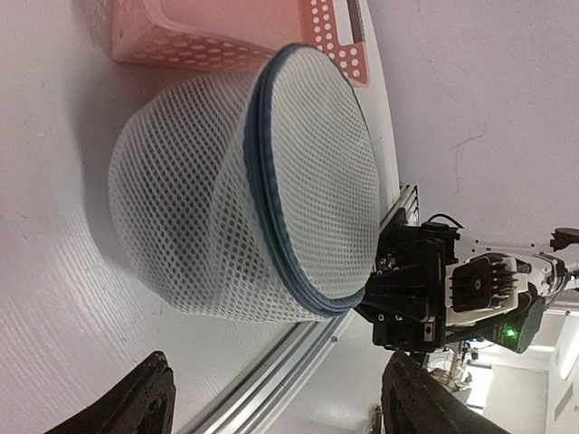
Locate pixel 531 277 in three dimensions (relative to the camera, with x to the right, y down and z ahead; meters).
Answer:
(0.320, 0.083, 0.301)

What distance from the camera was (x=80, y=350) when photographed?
178mm

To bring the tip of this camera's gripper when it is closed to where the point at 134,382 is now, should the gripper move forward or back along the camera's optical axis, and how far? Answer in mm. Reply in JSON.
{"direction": "back", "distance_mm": 24}

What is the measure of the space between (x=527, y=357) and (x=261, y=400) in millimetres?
5343

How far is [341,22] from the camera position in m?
0.344

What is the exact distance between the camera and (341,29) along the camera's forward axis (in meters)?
0.346

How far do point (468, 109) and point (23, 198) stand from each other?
0.763 metres

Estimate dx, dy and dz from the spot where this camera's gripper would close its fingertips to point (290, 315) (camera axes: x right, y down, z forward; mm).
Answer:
(6, 0, 60)

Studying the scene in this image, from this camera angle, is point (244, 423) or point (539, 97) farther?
point (539, 97)

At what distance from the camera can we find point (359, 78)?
348mm

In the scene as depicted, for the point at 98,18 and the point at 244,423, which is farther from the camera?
the point at 244,423

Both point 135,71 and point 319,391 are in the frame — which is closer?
point 135,71

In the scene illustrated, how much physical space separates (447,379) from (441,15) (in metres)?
3.108

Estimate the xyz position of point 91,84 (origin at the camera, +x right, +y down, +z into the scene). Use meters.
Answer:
(-0.136, -0.091, 0.179)

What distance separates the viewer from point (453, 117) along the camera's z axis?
0.614 m

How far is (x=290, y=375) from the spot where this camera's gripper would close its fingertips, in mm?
320

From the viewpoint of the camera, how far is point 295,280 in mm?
138

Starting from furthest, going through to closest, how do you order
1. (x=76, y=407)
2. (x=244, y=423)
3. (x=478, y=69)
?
1. (x=478, y=69)
2. (x=244, y=423)
3. (x=76, y=407)

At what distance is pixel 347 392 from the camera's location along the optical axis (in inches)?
21.12

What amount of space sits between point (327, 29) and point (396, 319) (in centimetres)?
35.4

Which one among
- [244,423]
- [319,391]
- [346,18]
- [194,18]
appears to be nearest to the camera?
[194,18]

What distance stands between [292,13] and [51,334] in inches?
17.16

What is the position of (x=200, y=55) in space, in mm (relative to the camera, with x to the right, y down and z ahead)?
(-61, -117, 206)

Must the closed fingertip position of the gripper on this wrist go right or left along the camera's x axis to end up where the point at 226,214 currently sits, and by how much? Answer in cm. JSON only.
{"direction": "left", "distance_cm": 2.3}

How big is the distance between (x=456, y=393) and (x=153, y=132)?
3162 millimetres

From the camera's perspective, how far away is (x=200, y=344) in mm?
269

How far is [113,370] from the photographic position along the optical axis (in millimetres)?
197
